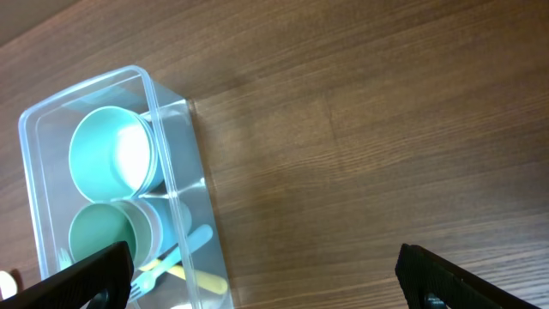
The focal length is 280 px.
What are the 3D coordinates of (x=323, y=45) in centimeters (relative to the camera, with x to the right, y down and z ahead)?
(6.3, -13.2, 33.9)

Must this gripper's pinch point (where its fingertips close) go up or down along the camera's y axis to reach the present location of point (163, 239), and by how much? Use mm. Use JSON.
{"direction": "down", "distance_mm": 55}

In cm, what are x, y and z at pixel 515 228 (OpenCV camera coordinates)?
(24.7, 7.6, 27.9)

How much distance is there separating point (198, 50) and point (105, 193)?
0.735ft

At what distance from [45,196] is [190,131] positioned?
18.2 centimetres

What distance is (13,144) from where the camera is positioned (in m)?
0.460

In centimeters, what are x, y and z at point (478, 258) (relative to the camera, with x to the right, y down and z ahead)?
(21.4, 10.9, 28.6)

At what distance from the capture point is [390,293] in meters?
0.305

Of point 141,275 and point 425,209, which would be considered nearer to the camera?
point 425,209

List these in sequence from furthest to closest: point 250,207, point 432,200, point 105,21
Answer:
point 105,21 → point 250,207 → point 432,200

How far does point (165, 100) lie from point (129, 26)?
18.9cm

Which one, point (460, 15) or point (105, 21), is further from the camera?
point (105, 21)

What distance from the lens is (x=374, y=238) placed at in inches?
12.31

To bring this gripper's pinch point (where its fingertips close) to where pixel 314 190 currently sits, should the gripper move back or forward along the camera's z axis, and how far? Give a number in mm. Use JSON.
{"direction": "forward", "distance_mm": 238}

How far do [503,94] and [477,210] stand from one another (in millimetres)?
124

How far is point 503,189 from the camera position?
28.4 cm

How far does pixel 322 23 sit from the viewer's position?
1.118 feet

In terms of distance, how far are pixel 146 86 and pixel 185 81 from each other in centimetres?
10.4

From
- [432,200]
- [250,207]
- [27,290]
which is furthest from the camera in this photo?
[250,207]

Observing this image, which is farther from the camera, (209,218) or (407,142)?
(209,218)

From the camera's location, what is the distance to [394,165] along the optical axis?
31.2cm

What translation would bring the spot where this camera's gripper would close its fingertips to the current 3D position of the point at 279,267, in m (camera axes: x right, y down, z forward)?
(0.009, 0.104, 0.243)

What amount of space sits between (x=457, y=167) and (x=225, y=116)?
27.7 cm

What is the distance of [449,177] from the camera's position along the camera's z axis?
29.7 centimetres

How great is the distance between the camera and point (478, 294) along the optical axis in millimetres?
61

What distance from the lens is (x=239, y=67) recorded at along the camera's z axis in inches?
14.38

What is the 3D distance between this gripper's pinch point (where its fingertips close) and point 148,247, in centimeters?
21.8
